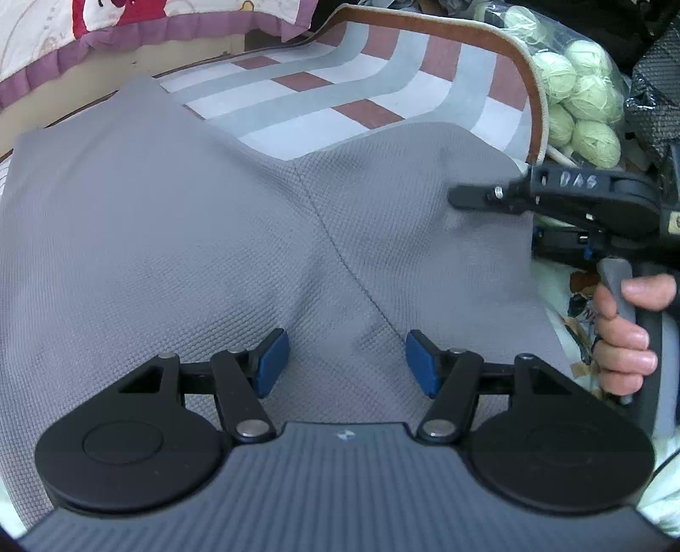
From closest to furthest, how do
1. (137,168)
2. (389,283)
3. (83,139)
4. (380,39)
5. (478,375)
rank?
(478,375) < (389,283) < (137,168) < (83,139) < (380,39)

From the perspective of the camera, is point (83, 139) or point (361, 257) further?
point (83, 139)

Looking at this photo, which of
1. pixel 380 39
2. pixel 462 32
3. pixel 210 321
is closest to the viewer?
pixel 210 321

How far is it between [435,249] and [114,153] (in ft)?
1.012

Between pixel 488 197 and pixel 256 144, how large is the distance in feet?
0.701

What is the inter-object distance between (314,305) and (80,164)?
0.959ft

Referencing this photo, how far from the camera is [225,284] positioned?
16.6 cm

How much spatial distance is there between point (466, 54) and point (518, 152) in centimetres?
15.8

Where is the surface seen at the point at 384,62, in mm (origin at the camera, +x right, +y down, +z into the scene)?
(70, -340, 448)

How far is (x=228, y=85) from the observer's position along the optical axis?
373mm

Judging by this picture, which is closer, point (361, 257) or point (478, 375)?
point (478, 375)

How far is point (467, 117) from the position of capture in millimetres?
374

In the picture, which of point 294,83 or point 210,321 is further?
point 294,83

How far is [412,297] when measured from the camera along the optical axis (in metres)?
0.177

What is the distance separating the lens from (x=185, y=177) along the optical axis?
0.727 feet

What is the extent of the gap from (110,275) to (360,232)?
0.522 feet

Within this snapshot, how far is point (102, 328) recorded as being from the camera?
0.139m

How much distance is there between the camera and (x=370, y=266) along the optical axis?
7.02 inches

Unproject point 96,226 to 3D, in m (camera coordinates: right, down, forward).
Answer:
(-0.185, -0.030, 0.184)

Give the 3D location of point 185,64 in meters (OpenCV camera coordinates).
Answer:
(-0.276, -0.356, 0.425)

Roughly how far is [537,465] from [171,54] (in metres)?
0.621

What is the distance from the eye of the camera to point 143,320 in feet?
0.475

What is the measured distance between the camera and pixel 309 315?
0.163 metres
